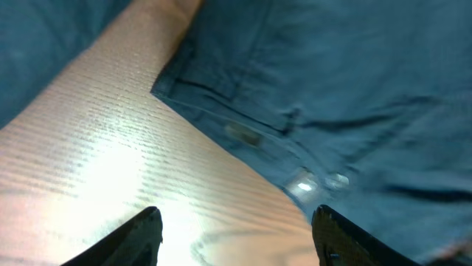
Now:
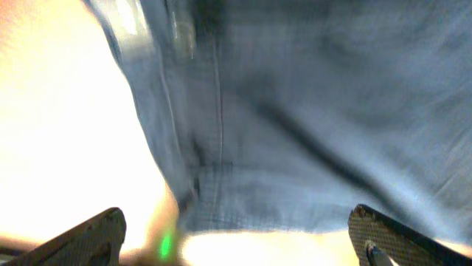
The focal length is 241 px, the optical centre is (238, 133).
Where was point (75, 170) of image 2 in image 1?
[14, 252]
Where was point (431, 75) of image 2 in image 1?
[322, 104]
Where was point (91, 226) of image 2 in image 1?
on the gripper
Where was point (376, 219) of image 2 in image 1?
on the gripper
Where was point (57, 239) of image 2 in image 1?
on the gripper
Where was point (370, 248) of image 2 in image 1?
on the gripper
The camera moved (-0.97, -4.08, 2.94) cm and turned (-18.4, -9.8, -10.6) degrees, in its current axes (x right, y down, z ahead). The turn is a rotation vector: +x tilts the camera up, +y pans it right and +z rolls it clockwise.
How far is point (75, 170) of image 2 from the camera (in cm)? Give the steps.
Same point in image 1: (14, 252)
Lens distortion: small
Without the rotation = (14, 252) rotated by (18.4, 9.8, 10.6) degrees = (84, 127)
Parallax in y = 127 - 170 = -43 px
Pixels from centre = 127 - 133 = -6 px
Depth = (focal length * move down - pixels from centre * move ahead) / parallax = (241 * (-4.08) - (-6) * 2.94) / (-43) = (-983.28 - (-17.64)) / (-43) = -965.64 / (-43) = 22.5 cm
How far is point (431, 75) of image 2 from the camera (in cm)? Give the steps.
Same point in image 1: (322, 104)
Lens distortion: small
Without the rotation = (322, 104) rotated by (18.4, 9.8, 10.6) degrees = (395, 37)
Parallax in y = 37 - 75 = -38 px
Pixels from centre = 37 - 133 = -96 px
Depth = (focal length * move down - pixels from centre * move ahead) / parallax = (241 * (-4.08) - (-96) * 2.94) / (-38) = (-983.28 - (-282.24)) / (-38) = -701.04 / (-38) = 18.4 cm
